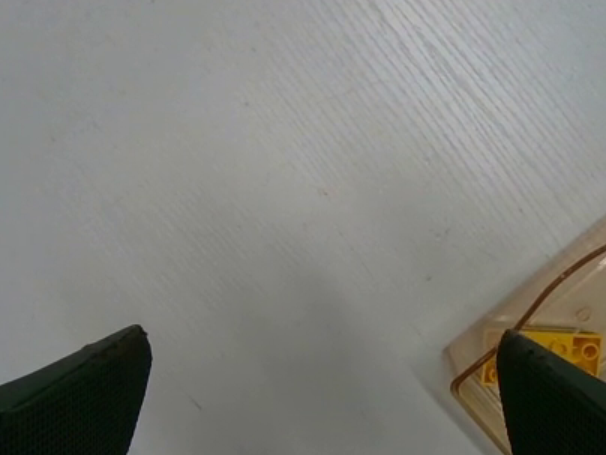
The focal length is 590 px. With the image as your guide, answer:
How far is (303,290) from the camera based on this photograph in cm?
34.4

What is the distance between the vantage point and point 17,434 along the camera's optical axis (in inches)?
3.57

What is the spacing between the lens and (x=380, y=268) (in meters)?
0.338

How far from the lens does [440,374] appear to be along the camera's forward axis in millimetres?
338

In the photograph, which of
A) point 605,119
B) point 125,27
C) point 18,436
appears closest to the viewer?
point 18,436

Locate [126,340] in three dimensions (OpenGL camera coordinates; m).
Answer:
(-0.041, -0.026, -0.138)

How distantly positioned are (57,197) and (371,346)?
0.204 meters

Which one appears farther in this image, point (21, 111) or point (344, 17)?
point (21, 111)

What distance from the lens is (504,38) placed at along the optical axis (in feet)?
1.056

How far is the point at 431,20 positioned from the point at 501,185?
0.323 ft

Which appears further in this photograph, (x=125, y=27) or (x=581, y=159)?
(x=125, y=27)

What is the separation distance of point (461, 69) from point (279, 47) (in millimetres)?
101

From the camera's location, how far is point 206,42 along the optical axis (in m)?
0.341

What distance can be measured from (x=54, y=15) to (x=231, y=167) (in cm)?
13.0

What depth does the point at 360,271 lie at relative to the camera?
33.9 cm

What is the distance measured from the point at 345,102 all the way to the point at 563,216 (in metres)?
0.139

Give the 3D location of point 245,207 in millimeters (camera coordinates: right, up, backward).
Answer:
(-33, 11, -344)

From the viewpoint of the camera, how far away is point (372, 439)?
0.345 metres

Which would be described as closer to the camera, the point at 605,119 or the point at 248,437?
the point at 605,119

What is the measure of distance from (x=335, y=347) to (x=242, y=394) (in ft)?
0.210

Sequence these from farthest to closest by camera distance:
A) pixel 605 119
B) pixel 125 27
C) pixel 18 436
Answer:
pixel 125 27 → pixel 605 119 → pixel 18 436

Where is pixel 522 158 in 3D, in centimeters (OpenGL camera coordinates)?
(12.3, 3.8, -32.5)

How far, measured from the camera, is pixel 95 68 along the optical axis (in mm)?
349
